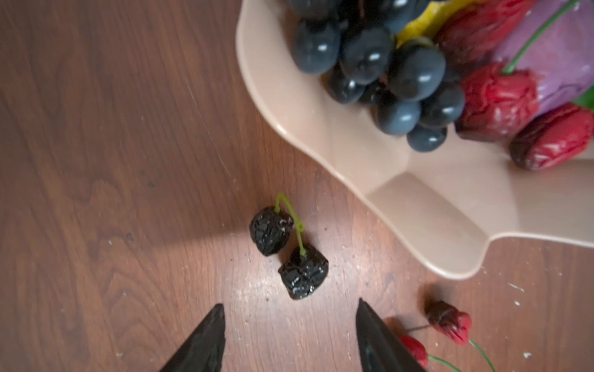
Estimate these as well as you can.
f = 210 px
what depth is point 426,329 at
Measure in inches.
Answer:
6.8 in.
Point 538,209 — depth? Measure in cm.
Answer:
10.7 cm.
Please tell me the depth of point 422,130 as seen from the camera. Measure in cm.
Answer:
10.1 cm.
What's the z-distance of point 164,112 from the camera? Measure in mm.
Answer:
124 mm.
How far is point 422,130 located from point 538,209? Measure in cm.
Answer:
7.4 cm.
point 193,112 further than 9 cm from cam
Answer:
Yes.
